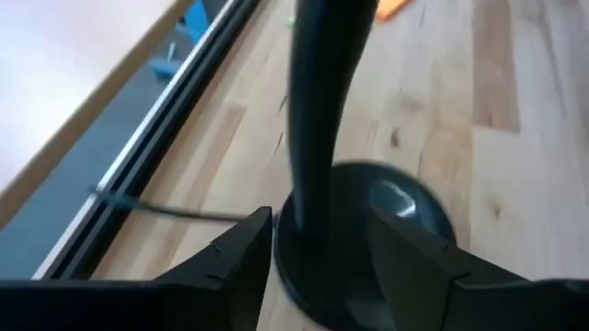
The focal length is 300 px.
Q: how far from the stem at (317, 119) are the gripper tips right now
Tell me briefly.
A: 1.5 inches, roughly.
